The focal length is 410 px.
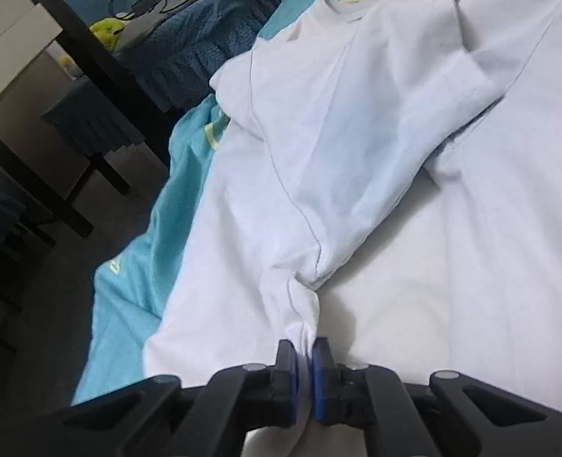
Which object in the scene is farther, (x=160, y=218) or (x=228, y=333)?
(x=160, y=218)

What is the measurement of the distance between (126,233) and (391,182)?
1.19m

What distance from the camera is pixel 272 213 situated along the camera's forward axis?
0.724ft

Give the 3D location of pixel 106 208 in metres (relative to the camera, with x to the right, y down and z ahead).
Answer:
(-0.649, -0.079, 1.447)

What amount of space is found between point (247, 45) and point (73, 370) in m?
0.97

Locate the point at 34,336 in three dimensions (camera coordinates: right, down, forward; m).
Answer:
(-0.889, 0.372, 1.262)

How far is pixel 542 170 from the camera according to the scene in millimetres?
137

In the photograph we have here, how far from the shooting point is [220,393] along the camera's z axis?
8.1 cm

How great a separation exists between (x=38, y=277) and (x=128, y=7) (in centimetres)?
110.4

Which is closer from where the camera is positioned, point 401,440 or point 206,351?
point 401,440

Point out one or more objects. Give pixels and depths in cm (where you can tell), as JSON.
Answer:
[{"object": "T-shirt", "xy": [543, 217]}, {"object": "sleeve", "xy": [410, 106], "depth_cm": 20.1}, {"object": "table", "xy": [82, 39], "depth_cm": 64.8}]

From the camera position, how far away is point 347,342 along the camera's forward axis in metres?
0.17

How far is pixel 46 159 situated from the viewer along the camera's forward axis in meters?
1.40

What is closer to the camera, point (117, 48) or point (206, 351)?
point (206, 351)

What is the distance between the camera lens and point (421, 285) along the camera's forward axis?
0.550 ft

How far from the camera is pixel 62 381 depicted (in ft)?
3.33

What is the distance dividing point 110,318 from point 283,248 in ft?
0.49

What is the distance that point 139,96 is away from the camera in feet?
2.52
